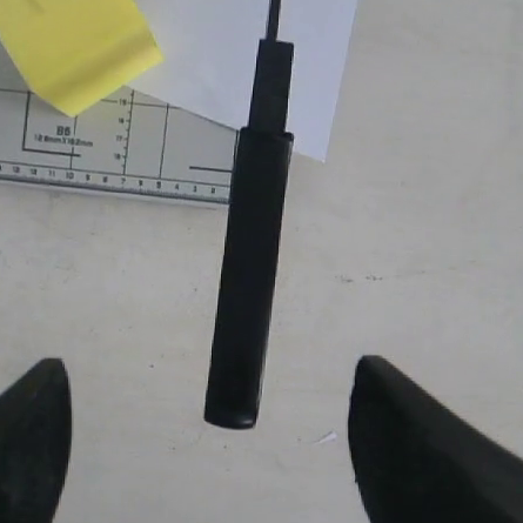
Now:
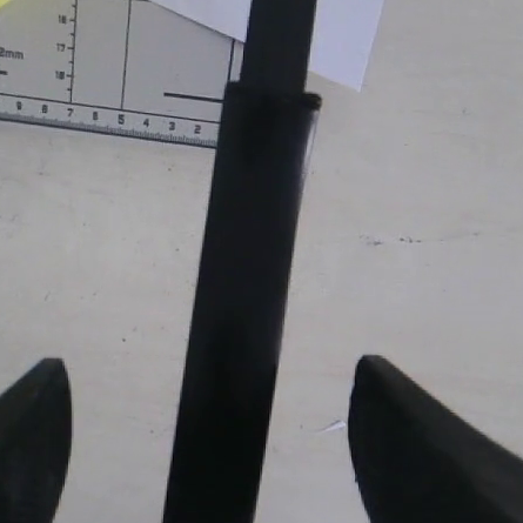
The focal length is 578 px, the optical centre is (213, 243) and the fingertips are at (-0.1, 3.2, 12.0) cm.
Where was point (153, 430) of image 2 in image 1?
[175, 447]
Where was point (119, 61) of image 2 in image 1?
[158, 147]
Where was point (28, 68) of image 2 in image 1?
[95, 152]
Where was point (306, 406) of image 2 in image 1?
[302, 420]
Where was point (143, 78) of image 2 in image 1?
[175, 157]
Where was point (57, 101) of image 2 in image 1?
[114, 174]
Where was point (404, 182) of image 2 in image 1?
[365, 233]
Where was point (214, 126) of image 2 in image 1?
[225, 188]
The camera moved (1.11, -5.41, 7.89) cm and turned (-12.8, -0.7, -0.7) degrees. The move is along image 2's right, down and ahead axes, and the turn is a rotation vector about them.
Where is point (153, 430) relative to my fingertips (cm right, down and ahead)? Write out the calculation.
Same point in image 1: (175, 447)
Lens distortion: small
With the camera's turn undone = (175, 447) rotated by (12.8, 0.7, 0.7) degrees = (182, 310)
Disparity in y = 310 - 430 = -120 px
Pixels from centre = 310 - 243 = 67 px
Depth = (focal length * move down - pixels from centre * move ahead) / disparity = (578 * (-5.41) - 67 * 7.89) / (-120) = (-3126.98 - 528.63) / (-120) = -3655.61 / (-120) = 30.5 cm
Right of the camera = (x - centre x) * depth / focal length = (153 - 213) * 30.5 / 578 = -3.2 cm
Down from the camera = (y - centre y) * depth / focal length = (430 - 243) * 30.5 / 578 = 9.9 cm
From the fingertips = (right, down, depth) - fingertips = (-3.2, 9.9, 30.5) - (-0.1, 3.2, 12.0) = (-3.1, 6.7, 18.5) cm
Would the fingertips close on that exact spot? no
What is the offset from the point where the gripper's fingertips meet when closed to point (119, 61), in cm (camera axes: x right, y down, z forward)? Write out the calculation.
Same point in image 1: (158, 147)
Lens distortion: small
With the camera's turn undone = (158, 147) rotated by (12.8, 0.7, 0.7) degrees = (164, 6)
Disparity in y = 6 - 61 = -55 px
Pixels from centre = 6 - 243 = -237 px
Depth = (focal length * move down - pixels from centre * move ahead) / disparity = (578 * (-5.41) - (-237) * 7.89) / (-55) = (-3126.98 - (-1869.93)) / (-55) = -1257.05 / (-55) = 22.9 cm
Right of the camera = (x - centre x) * depth / focal length = (119 - 213) * 22.9 / 578 = -3.7 cm
Down from the camera = (y - centre y) * depth / focal length = (61 - 243) * 22.9 / 578 = -7.2 cm
From the fingertips = (right, down, depth) - fingertips = (-3.7, -7.2, 22.9) - (-0.1, 3.2, 12.0) = (-3.6, -10.4, 10.9) cm
Would the fingertips close on that exact spot? no
